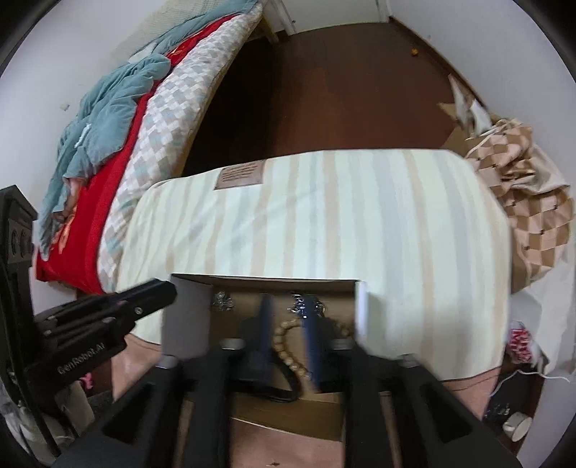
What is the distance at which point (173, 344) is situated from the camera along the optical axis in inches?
7.37

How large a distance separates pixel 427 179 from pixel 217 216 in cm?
26.1

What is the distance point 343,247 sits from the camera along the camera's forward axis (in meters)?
0.218

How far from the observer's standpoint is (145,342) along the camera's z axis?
0.890ft

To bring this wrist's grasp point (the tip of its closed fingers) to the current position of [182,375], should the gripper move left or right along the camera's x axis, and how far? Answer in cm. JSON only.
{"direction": "left", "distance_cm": 3.9}

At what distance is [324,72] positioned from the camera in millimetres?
972

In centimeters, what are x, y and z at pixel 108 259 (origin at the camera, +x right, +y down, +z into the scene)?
(-35.7, 3.0, 34.0)

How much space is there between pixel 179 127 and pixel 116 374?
575 mm

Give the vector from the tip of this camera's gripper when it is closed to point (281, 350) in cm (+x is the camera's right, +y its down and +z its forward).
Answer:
(-0.6, 6.8, 7.3)

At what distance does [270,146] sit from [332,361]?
97.0 cm

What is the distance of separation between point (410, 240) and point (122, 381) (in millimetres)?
506

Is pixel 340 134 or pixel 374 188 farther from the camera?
pixel 340 134

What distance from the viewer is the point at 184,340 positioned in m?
0.202

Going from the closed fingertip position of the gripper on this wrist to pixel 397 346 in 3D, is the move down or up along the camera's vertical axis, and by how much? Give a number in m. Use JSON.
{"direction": "down", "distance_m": 0.058}

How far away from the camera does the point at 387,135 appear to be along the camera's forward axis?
740mm

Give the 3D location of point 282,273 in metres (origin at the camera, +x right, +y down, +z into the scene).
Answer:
(-0.005, 0.031, 0.233)

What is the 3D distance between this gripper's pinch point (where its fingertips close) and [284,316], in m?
0.094

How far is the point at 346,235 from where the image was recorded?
8.66 inches

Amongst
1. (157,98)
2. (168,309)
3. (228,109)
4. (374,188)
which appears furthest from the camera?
(228,109)

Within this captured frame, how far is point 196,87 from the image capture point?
0.500 m

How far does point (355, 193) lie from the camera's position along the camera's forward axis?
228 mm

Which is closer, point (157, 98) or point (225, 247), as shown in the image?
point (225, 247)

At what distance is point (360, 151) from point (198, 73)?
65.0cm

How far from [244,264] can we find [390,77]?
1215 mm

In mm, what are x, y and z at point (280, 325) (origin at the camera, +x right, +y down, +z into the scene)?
(-6, 81, 213)

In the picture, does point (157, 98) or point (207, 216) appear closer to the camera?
point (207, 216)

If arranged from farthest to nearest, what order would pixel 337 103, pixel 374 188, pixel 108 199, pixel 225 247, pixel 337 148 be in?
pixel 337 103
pixel 337 148
pixel 108 199
pixel 225 247
pixel 374 188
